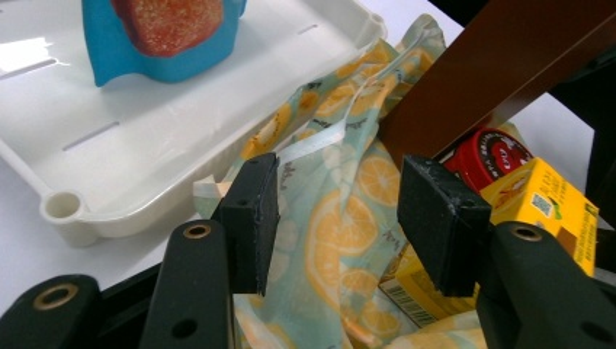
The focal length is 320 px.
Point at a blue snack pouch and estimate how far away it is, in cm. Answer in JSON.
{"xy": [161, 39], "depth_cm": 20.4}
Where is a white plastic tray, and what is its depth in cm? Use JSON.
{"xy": [109, 147], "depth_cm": 19.6}
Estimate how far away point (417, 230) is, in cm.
9.3
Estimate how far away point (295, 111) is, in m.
0.204
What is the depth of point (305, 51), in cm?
31.2
